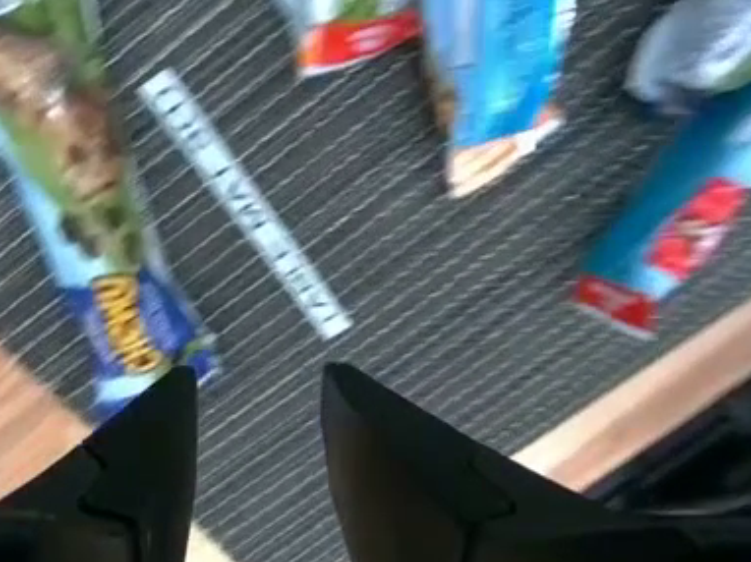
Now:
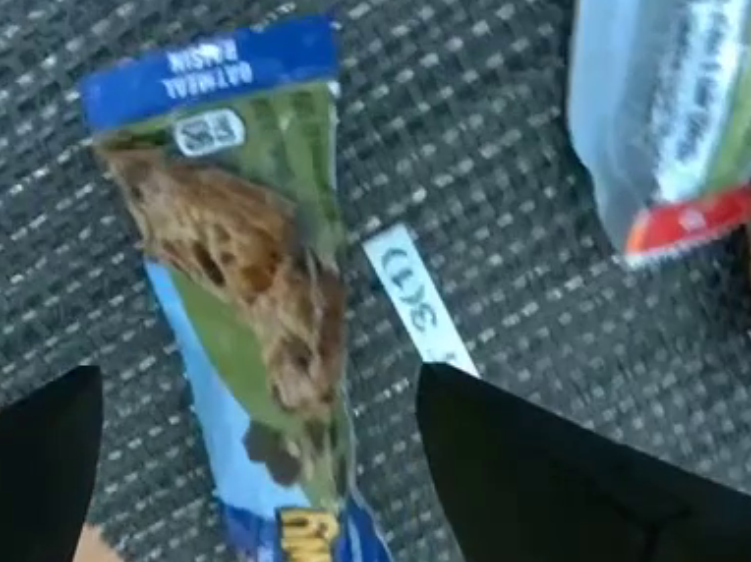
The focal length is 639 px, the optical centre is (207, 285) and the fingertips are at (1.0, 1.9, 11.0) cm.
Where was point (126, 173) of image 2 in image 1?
out of view
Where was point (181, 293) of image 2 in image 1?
out of view
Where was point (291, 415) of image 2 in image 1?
[84, 203]
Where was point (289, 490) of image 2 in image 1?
[97, 262]
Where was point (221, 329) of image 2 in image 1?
[27, 145]
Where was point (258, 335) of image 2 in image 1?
[52, 145]
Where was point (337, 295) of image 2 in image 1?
[104, 111]
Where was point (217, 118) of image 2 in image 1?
out of view
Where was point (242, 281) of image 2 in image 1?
[33, 106]
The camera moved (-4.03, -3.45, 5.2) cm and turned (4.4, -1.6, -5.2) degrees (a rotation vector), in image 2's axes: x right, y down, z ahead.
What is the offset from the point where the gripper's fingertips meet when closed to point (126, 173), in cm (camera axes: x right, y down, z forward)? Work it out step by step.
In image 1: out of view, so can't triangulate
Depth by eye ≈ 10.4 cm
Right of the camera = (x − centre x) × depth ÷ focal length = (126 − 207) × 10.4 ÷ 639 = -1.3 cm
Down from the camera = (y − centre y) × depth ÷ focal length = (173 − 285) × 10.4 ÷ 639 = -1.8 cm
From the fingertips = (right, down, depth) − fingertips = (-1.3, -1.8, 10.4) − (1.0, 1.9, 11.0) = (-2.3, -3.7, -0.6) cm
If I closed now, would that point be between the fingertips? no
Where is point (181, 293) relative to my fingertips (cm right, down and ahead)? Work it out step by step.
In image 1: out of view, so can't triangulate
Depth by eye ≈ 11.1 cm
Right of the camera = (x − centre x) × depth ÷ focal length = (181 − 207) × 11.1 ÷ 639 = -0.5 cm
Down from the camera = (y − centre y) × depth ÷ focal length = (293 − 285) × 11.1 ÷ 639 = 0.1 cm
From the fingertips = (right, down, depth) − fingertips = (-0.5, 0.1, 11.1) − (1.0, 1.9, 11.0) = (-1.5, -1.8, 0.1) cm
If I closed now, would that point be between the fingertips? maybe
